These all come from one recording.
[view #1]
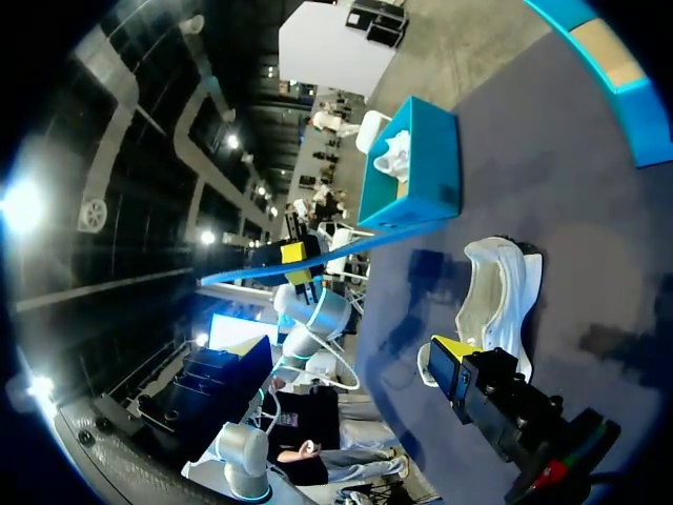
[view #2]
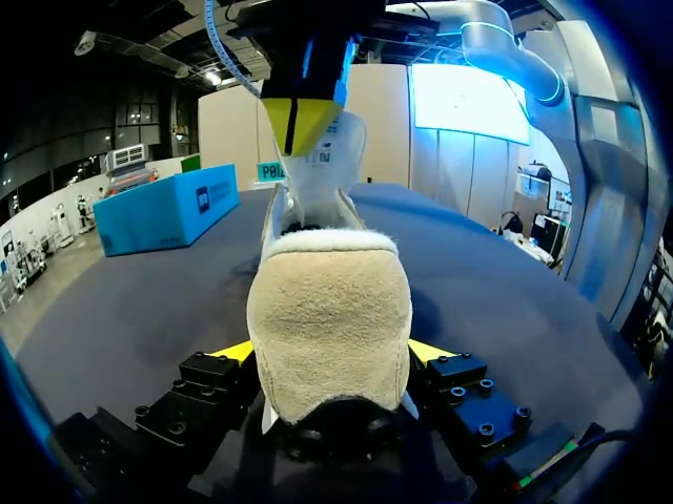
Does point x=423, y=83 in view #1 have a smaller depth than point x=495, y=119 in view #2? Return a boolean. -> false
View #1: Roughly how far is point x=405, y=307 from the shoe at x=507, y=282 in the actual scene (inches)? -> 17.1 inches
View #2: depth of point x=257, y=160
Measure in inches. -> 86.6 inches
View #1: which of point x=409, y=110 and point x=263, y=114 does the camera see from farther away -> point x=263, y=114
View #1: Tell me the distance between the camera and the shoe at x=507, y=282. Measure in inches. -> 8.9 inches
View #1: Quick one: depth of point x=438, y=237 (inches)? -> 20.8 inches
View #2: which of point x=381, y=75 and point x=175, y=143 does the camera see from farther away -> point x=175, y=143
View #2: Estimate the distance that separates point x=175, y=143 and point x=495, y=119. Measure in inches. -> 278.0 inches
